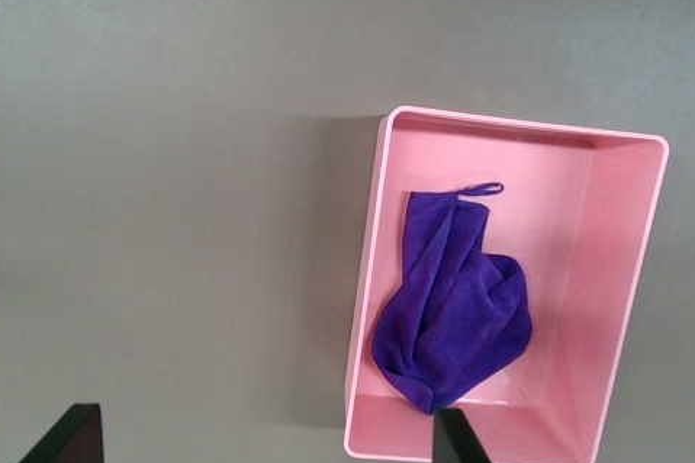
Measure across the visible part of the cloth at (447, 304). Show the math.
True size ≈ 21.8 cm
Edges: (434, 194), (459, 398)
Size in pixels = √((459 − 434)² + (398 − 194)²) = 206 px
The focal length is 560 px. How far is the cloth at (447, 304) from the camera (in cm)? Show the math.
Distance = focal length × true size ÷ size in pixels = 560 × 21.8 ÷ 206 = 59.3 cm
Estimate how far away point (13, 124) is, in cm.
53.8
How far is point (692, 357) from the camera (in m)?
0.61
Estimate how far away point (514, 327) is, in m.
0.58
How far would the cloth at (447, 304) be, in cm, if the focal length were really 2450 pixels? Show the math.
Distance = focal length × true size ÷ size in pixels = 2450 × 21.8 ÷ 206 = 259.3 cm
